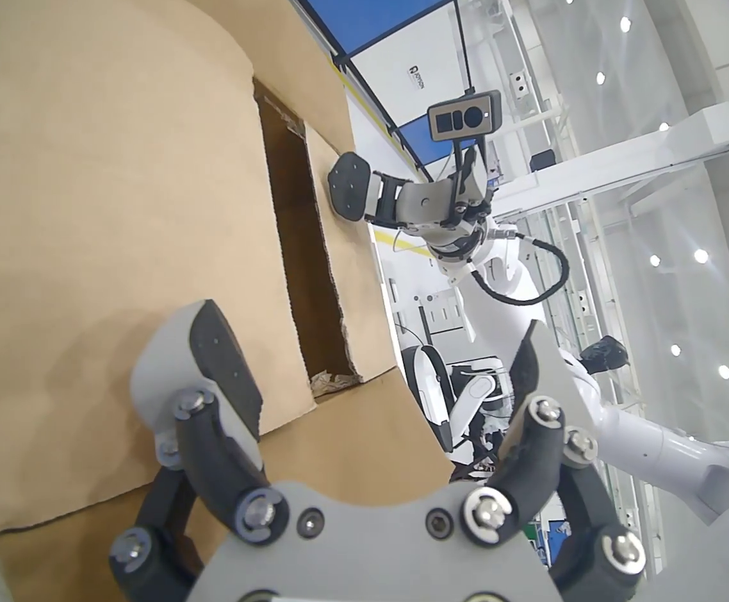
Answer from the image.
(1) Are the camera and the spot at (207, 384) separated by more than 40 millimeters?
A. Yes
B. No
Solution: A.
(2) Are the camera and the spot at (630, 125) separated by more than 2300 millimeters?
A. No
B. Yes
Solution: B.
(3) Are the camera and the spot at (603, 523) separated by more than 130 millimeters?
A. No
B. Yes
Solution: A.
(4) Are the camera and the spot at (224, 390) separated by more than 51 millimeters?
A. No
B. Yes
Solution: B.
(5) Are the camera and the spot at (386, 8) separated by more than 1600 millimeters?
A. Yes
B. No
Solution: A.
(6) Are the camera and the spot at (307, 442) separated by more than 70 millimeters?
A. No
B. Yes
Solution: B.
